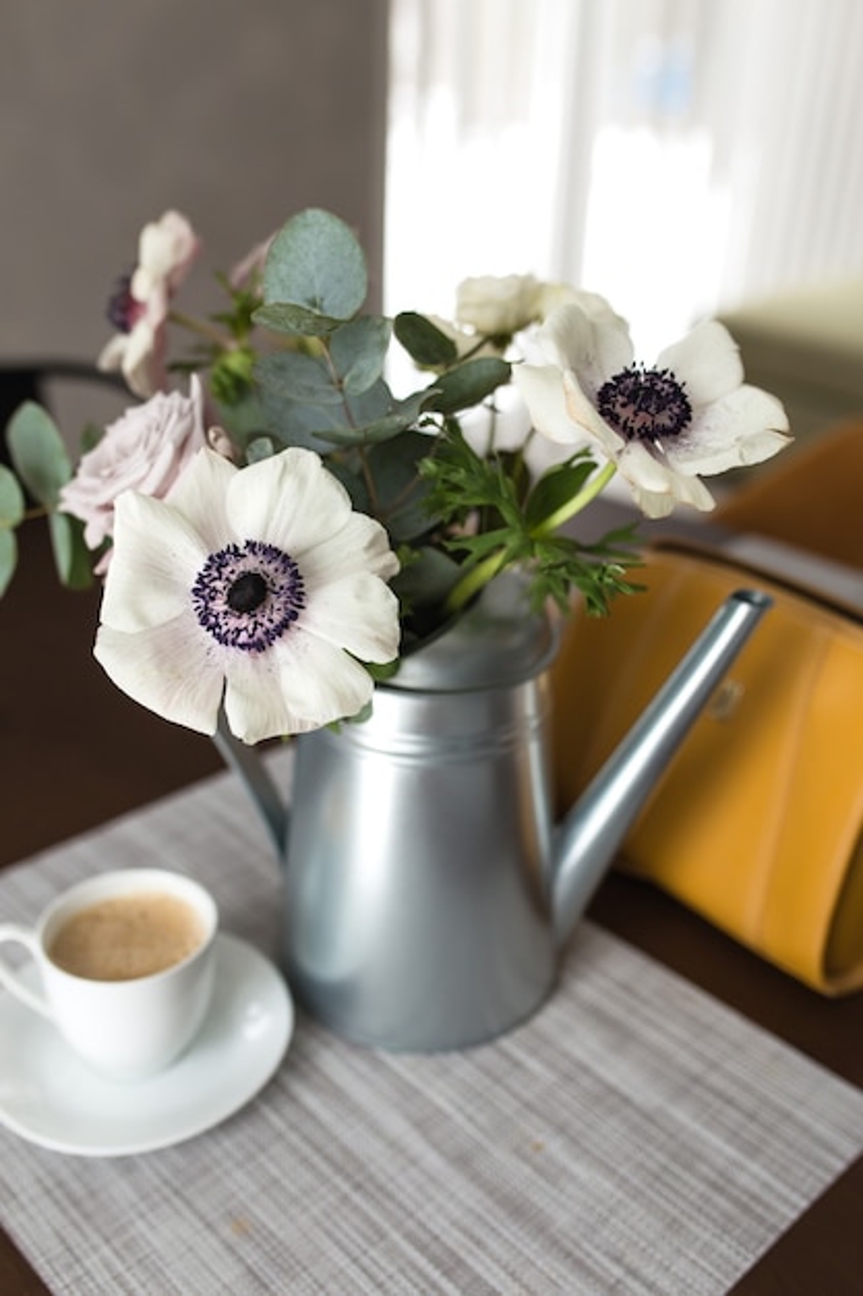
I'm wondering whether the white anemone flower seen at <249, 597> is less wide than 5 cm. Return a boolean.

False

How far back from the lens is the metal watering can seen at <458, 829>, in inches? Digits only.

28.4

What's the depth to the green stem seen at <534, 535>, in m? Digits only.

0.673

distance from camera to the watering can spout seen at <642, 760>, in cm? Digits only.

76.6

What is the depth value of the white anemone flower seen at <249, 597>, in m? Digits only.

0.606

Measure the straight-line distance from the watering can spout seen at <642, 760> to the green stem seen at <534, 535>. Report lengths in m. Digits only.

0.138

